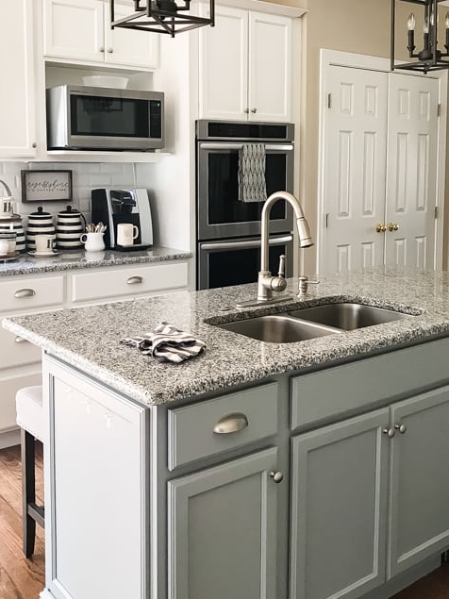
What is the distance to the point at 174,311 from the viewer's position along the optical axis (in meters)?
2.51

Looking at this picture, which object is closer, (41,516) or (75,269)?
(41,516)

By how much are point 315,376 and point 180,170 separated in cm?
246

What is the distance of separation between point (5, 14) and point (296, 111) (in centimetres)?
187

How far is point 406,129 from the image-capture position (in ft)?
17.1

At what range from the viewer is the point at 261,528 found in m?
1.92

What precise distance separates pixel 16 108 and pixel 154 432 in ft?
8.47

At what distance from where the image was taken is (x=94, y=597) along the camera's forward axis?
2.00m

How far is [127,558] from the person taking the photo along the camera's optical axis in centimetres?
181

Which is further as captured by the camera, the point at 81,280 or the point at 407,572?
the point at 81,280

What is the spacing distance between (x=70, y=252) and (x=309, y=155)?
165cm

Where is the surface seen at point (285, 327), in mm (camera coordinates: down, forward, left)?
(100, 2582, -215)

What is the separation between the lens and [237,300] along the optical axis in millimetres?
2707

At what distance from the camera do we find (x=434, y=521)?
2473 mm

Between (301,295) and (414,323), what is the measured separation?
0.57 m

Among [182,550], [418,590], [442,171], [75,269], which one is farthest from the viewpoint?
[442,171]

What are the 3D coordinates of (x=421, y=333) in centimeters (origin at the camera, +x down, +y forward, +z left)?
(10, 223, -60)

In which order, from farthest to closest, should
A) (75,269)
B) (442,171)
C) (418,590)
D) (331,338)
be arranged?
1. (442,171)
2. (75,269)
3. (418,590)
4. (331,338)

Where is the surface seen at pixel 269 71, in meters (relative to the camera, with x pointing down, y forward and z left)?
(-1.40, 4.43, -0.27)

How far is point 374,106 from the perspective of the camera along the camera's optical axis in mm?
4972

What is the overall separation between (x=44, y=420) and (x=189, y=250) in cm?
214

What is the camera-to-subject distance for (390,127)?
5097 mm

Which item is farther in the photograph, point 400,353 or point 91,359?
point 400,353
